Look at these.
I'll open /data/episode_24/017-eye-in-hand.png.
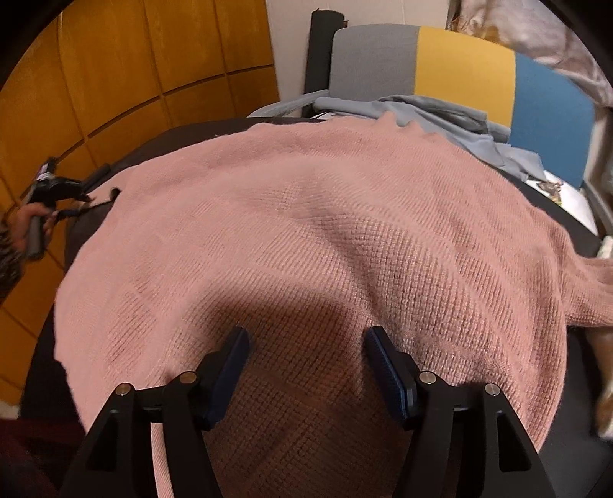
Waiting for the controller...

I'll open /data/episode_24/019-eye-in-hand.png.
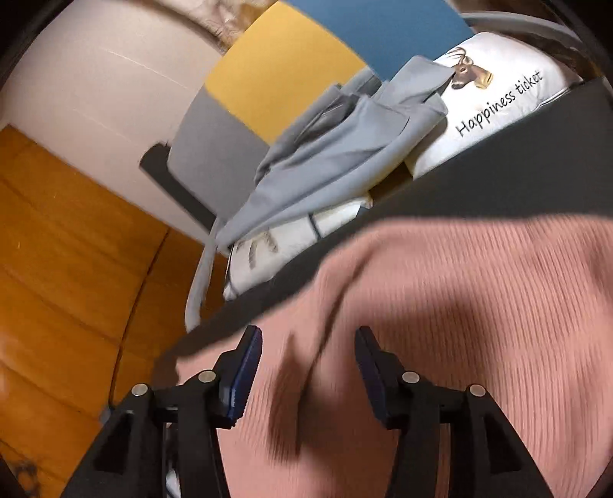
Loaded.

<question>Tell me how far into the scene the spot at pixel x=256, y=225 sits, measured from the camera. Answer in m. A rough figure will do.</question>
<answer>0.61 m.</answer>
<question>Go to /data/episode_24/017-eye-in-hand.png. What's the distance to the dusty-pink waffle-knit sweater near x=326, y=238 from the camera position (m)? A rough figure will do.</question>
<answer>0.15 m.</answer>
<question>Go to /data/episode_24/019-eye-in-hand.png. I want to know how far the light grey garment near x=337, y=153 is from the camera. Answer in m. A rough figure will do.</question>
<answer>0.43 m.</answer>
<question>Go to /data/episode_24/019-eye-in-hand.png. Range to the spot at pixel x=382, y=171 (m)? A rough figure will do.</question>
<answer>0.38 m.</answer>
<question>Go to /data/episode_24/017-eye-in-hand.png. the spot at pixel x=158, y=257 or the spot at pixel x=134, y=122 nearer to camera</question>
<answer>The spot at pixel x=158, y=257.</answer>
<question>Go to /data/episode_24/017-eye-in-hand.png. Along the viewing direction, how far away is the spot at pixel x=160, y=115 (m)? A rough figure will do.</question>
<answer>0.73 m.</answer>
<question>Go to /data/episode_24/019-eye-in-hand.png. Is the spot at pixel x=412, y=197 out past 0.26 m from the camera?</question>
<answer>No.</answer>
